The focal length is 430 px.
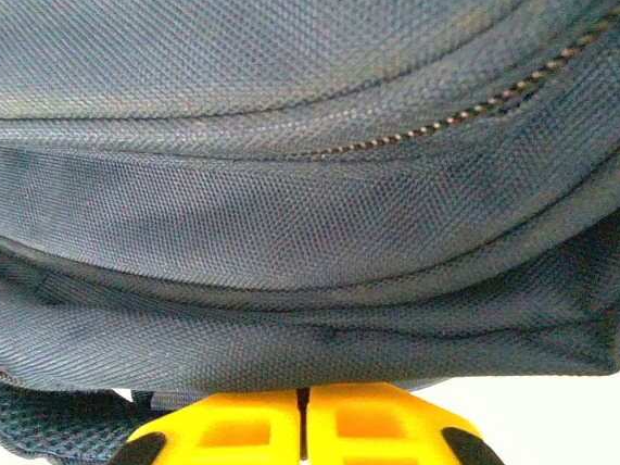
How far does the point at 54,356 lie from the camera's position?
8.0 cm

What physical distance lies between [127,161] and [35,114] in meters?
0.02

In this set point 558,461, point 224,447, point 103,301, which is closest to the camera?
point 224,447

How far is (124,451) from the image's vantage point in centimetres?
6.0

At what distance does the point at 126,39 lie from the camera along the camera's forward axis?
0.198 ft

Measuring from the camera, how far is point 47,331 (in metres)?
0.08

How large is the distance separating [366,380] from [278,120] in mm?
47

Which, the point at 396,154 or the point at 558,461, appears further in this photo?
the point at 558,461

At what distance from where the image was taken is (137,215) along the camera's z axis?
0.259 ft

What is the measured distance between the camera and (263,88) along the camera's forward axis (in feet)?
0.19

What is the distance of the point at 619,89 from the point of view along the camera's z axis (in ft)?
0.18

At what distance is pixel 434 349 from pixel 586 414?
90 mm

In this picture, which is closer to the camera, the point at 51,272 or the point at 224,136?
the point at 224,136

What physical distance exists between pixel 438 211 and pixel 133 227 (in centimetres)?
5.6

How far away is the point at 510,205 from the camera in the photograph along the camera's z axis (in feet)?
0.21

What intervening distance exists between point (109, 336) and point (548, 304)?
7.9 cm

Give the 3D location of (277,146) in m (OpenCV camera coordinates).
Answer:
(-0.005, -0.012, 0.061)

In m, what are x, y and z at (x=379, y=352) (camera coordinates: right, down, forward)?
(0.012, 0.021, 0.075)

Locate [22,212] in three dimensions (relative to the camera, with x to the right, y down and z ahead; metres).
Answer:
(-0.061, -0.004, 0.087)

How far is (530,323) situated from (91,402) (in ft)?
0.33

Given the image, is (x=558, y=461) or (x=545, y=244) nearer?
(x=545, y=244)

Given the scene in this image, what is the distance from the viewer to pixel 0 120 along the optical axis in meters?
0.07

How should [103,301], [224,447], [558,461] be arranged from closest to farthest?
1. [224,447]
2. [103,301]
3. [558,461]
